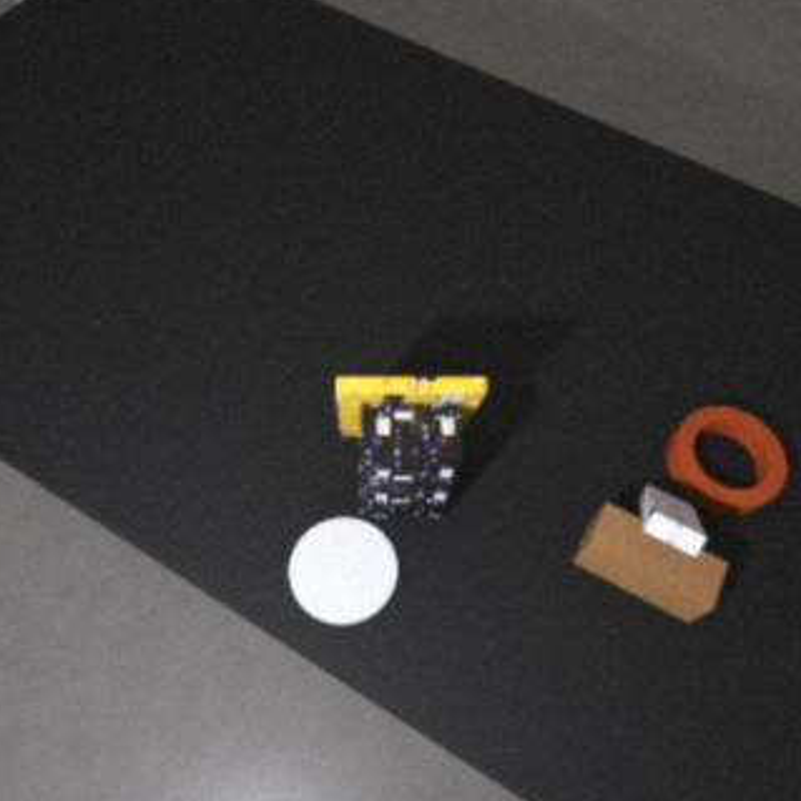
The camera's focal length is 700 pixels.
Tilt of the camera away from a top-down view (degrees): 30
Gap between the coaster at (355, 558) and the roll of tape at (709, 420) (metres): 0.294
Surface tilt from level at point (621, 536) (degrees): 0
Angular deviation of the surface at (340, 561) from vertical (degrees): 90
